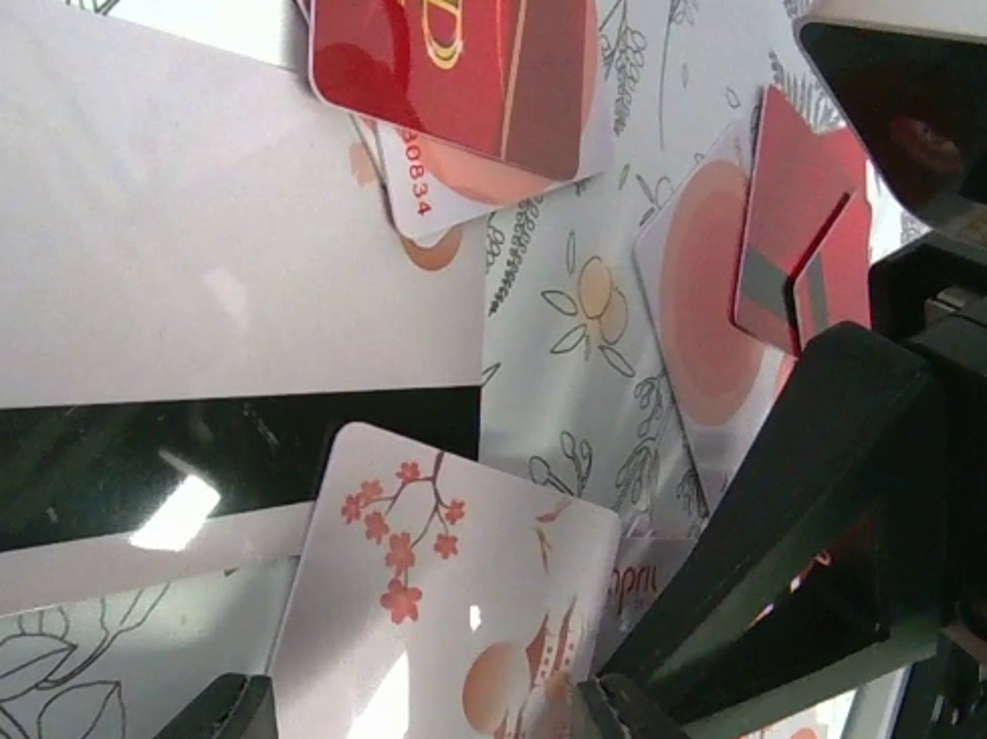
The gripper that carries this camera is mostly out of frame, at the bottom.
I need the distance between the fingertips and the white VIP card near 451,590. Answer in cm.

about 3 centimeters

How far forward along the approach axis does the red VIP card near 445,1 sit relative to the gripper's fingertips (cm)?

about 5 centimeters

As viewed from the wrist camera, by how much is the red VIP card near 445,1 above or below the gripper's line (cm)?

up by 7 centimeters

